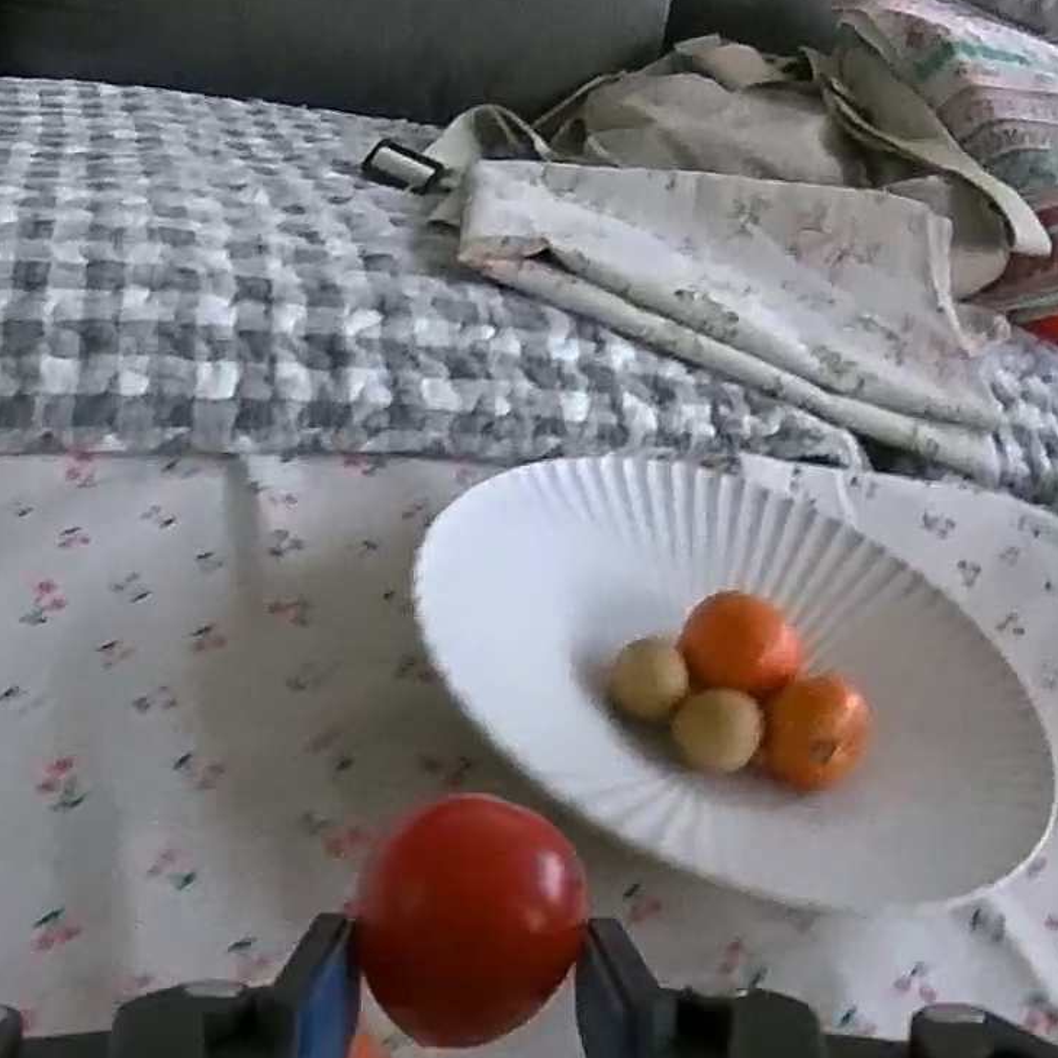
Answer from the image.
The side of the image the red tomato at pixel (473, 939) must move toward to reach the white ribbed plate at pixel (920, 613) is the right.
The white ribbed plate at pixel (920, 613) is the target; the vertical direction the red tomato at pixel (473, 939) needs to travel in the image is up.
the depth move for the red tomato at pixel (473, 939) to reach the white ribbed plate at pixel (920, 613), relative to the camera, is farther
